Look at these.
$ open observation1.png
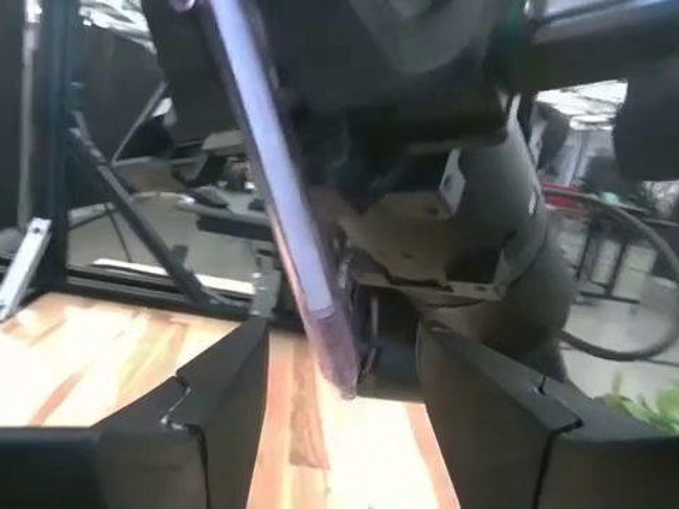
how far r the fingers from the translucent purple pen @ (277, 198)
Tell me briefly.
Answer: Around 39 millimetres to the translucent purple pen @ (277, 198).
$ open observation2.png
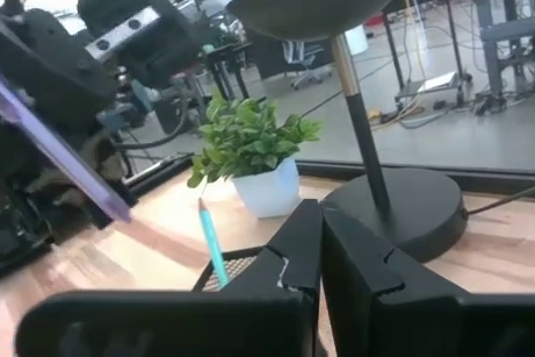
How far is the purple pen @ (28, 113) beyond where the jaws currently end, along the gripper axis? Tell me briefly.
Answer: Approx. 43 millimetres.
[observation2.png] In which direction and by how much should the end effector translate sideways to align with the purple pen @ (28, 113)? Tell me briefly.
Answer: Approximately 109 millimetres to the left.
